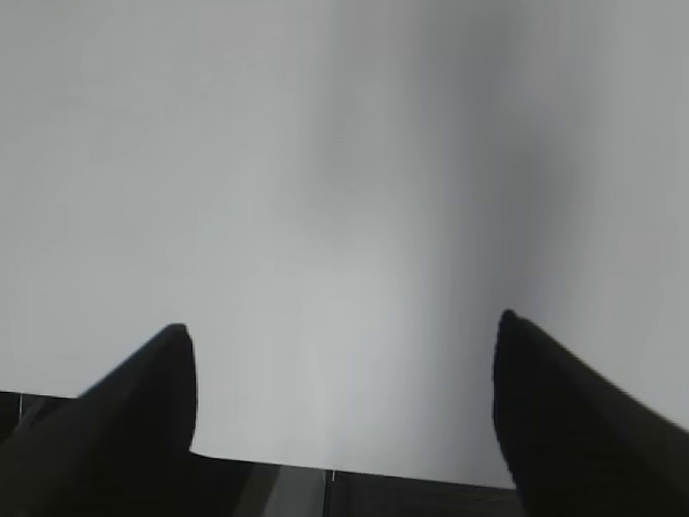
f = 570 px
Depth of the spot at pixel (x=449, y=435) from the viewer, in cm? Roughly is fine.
Close to 30cm.
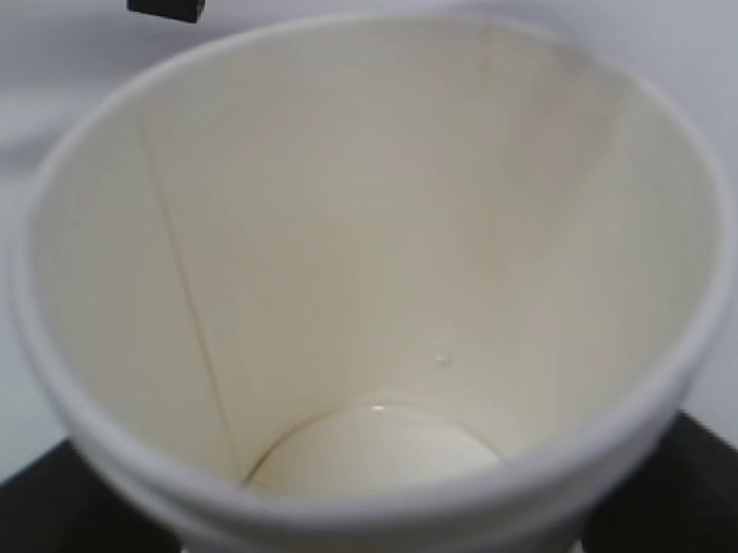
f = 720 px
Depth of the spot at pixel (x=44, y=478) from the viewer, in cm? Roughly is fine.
Close to 8cm.
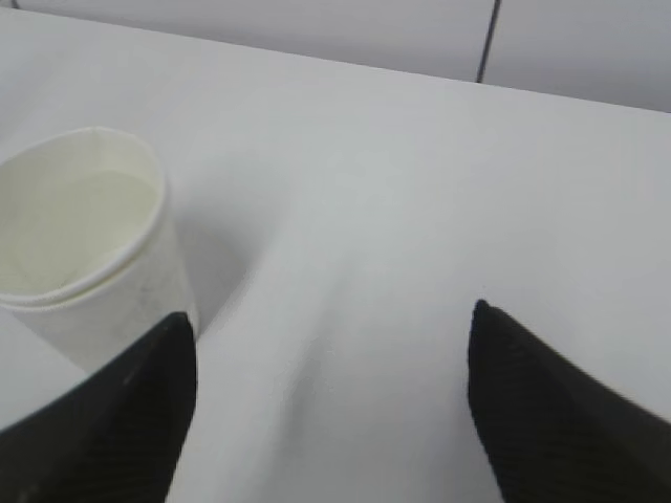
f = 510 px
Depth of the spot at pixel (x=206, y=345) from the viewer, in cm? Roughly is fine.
Close to 23cm.
